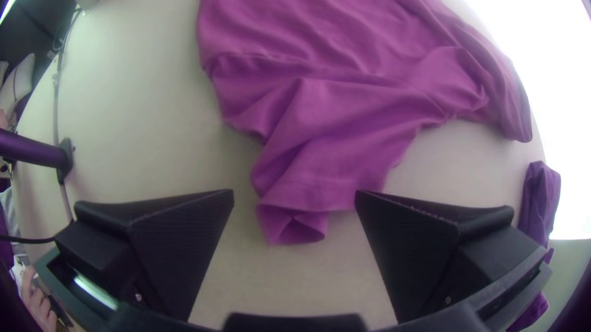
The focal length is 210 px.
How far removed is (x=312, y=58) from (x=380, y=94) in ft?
0.221

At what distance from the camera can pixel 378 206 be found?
0.083m

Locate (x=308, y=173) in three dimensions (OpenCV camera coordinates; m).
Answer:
(0.007, 0.019, 0.127)

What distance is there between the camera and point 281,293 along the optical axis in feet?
0.472

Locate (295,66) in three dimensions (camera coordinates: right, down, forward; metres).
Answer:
(0.000, -0.057, 0.156)

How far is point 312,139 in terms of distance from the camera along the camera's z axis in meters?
0.131

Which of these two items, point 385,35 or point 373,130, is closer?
point 373,130

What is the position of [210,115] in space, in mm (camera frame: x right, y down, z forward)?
(-73, -21, 168)

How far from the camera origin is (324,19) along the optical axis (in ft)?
0.604

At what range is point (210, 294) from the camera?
0.138 meters

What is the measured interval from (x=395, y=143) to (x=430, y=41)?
0.504ft

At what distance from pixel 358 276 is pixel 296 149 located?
126 mm

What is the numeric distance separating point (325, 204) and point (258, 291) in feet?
0.331

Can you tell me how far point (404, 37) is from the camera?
0.191 meters

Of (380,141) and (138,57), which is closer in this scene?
(380,141)

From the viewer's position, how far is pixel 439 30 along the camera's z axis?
194mm

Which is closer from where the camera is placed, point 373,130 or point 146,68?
point 373,130

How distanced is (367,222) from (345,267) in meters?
0.090

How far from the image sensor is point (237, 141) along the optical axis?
0.166 meters

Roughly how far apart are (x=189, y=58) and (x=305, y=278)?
0.749 feet

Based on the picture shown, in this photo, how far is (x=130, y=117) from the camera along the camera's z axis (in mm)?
162
